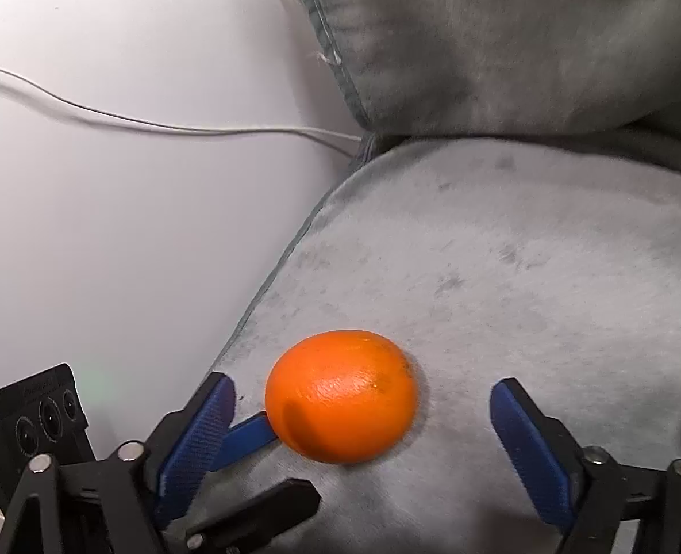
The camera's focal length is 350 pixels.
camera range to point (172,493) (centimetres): 6.5
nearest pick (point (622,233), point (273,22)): point (622,233)
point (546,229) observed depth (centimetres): 16.0
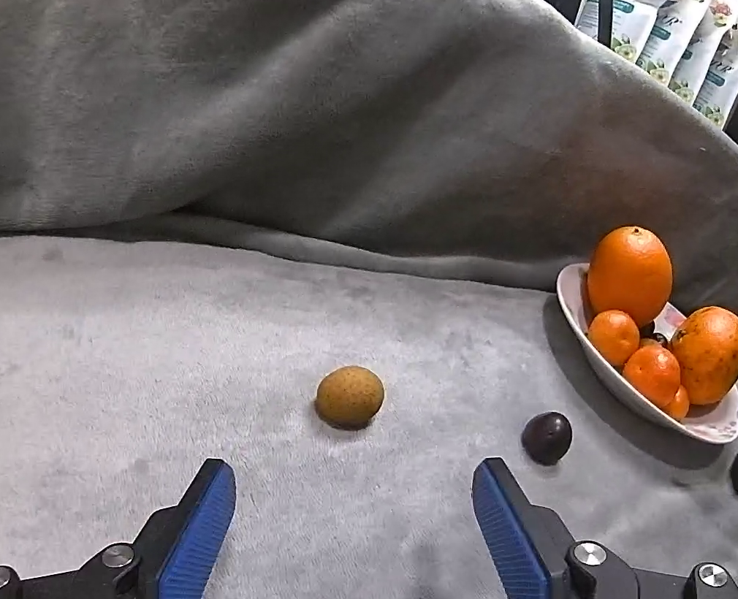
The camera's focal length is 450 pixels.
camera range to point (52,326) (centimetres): 17.8
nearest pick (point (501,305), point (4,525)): point (4,525)
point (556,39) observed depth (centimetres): 22.6
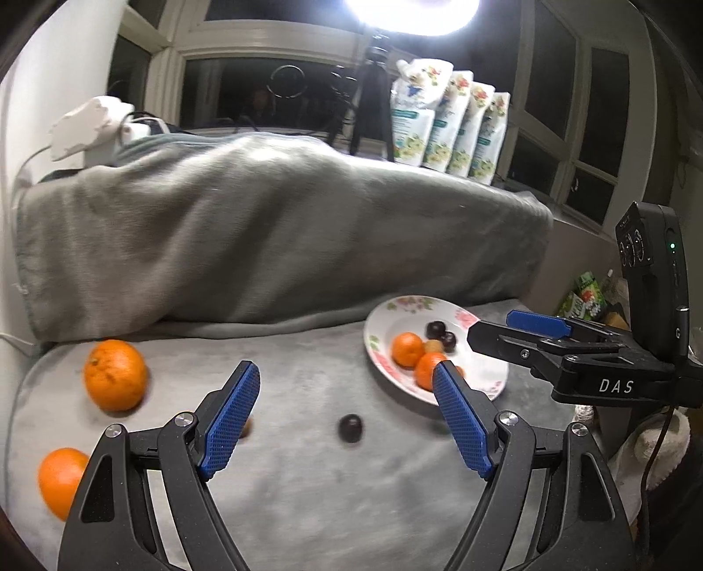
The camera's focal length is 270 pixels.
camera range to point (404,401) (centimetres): 25.6
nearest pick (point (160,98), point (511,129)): point (160,98)
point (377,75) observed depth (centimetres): 28.0
